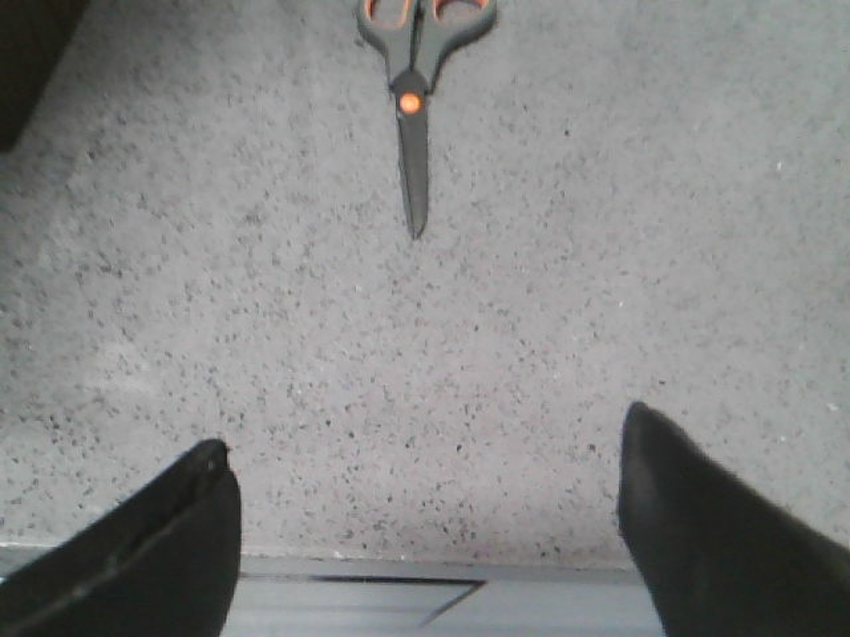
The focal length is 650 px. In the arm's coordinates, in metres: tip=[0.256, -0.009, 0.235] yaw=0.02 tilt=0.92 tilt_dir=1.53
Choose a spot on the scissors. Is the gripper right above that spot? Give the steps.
Scissors: at (415, 45)
Where the gripper would land: (408, 593)
Gap right in the picture: about 0.002 m
Gap up in the picture: about 0.273 m
Picture right, in the arm's axes = (cos(yaw), sin(yaw)) = (cos(0.02), sin(0.02)) = (1.000, 0.020)
Picture up, in the arm's axes = (-sin(yaw), cos(yaw)) = (-0.020, 1.000)
Move = gap right * picture right + gap up * picture up = 0.002 * (1.000, 0.020) + 0.273 * (-0.020, 1.000) = (-0.003, 0.273) m
New position = tip + move = (0.256, -0.009) + (-0.003, 0.273) = (0.253, 0.264) m
Distance to move = sqrt((-0.003)^2 + 0.273^2) = 0.273 m
Lined up (within 0.02 m)? 0.273 >= 0.02, so no
